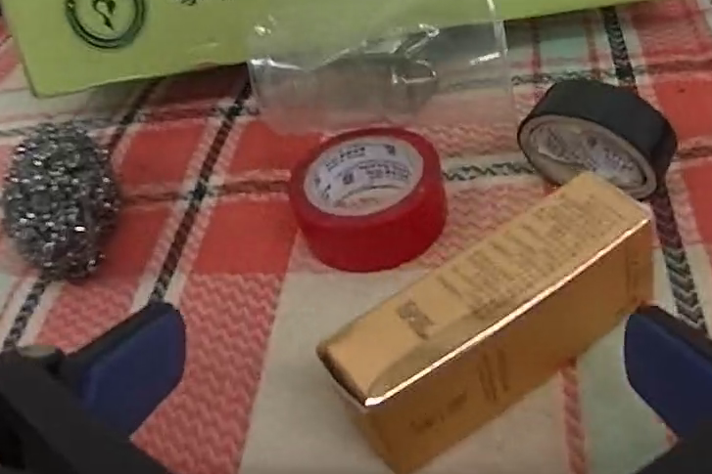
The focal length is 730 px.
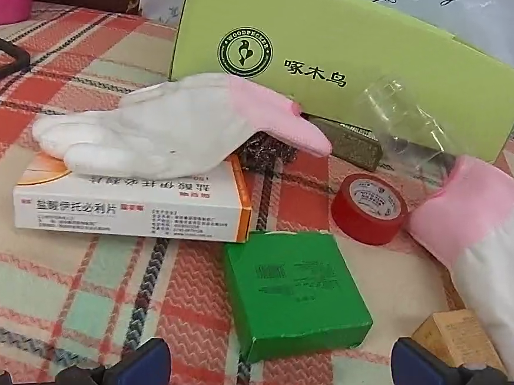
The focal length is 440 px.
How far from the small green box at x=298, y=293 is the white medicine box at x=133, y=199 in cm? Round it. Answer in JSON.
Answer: {"estimate_cm": 9}
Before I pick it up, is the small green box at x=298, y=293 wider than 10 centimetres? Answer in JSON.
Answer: {"estimate": false}
